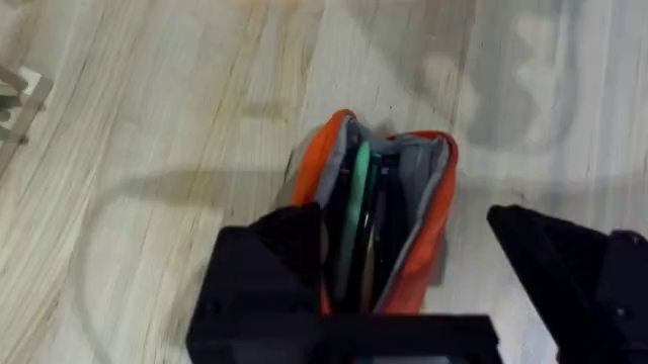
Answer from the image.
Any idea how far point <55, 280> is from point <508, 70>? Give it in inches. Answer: 16.3 in.
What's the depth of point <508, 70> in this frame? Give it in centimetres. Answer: 34.4 cm.
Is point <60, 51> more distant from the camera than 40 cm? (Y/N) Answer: N.
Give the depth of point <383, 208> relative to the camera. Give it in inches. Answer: 10.7 in.
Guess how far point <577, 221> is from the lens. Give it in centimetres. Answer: 33.7 cm.
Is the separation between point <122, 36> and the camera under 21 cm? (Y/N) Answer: N.
